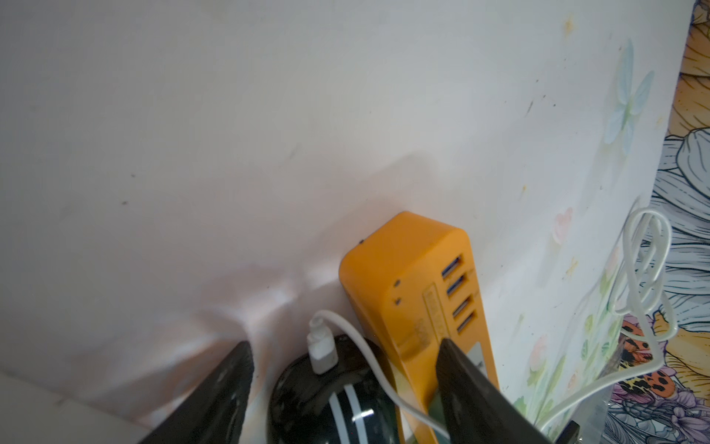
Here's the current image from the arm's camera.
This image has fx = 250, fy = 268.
To place the white plug at the orange strip, would a person move it down or up in the picture? up
Horizontally, does moving the gripper right lead toward the orange strip? yes
